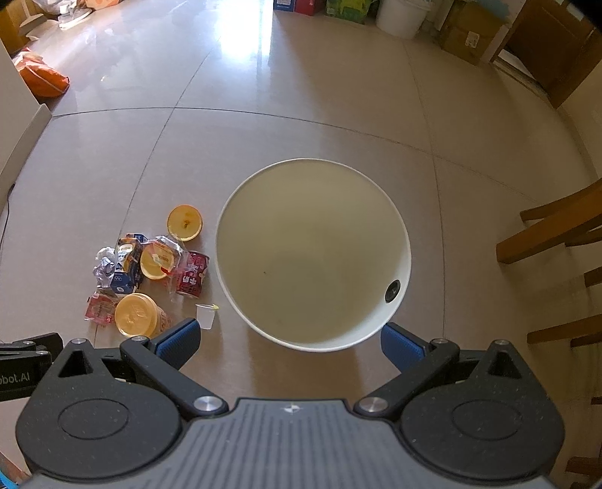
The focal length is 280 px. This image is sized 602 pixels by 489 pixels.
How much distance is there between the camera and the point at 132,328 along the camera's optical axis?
14.43 inches

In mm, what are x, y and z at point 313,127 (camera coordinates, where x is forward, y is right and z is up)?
(704, 34, 365)

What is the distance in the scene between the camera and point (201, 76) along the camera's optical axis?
719mm

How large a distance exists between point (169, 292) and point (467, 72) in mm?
1621

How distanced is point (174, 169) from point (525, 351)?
110.4 centimetres

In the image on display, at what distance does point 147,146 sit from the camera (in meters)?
0.614

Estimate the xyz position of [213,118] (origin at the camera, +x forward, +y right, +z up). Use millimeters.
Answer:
(668, -245, 390)

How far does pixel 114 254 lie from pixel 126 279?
142 mm

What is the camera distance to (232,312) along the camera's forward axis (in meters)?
0.520

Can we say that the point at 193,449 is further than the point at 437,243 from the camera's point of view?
No

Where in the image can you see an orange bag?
(43, 76)

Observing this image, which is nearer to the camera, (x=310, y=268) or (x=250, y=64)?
(x=310, y=268)

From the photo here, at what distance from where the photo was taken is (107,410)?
4.4 centimetres

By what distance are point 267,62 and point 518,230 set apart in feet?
3.421

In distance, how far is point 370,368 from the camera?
0.519m

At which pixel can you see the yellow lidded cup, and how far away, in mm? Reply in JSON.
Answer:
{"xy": [135, 313], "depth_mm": 374}

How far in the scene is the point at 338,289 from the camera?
0.541 meters

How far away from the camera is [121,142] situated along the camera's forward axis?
608 mm

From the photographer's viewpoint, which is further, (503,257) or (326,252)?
(503,257)
